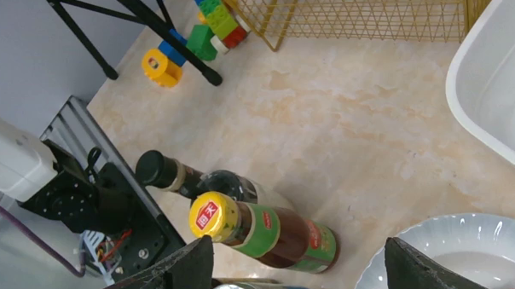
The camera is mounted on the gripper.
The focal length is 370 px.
- Is the statement 'the black-lidded jar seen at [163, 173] is to the left of the gripper, as the camera sees it' false or true?
- true
- If I draw an arrow from the black-lidded jar to the gripper, does it point right or left?
- right
